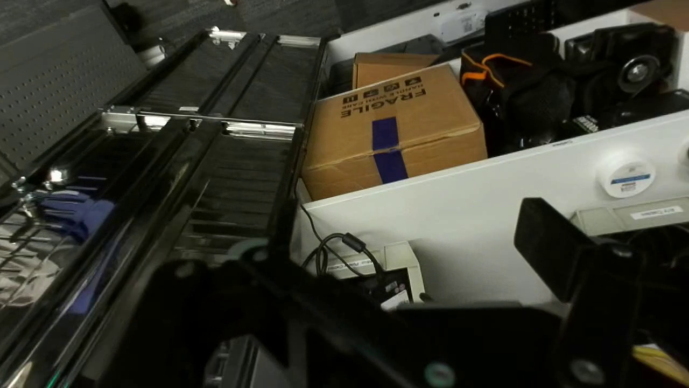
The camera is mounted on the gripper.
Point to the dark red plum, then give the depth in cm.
Not in view

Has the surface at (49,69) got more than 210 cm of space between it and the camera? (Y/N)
N

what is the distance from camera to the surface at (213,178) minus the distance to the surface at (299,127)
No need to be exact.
-14 cm

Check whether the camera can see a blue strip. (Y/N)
Y

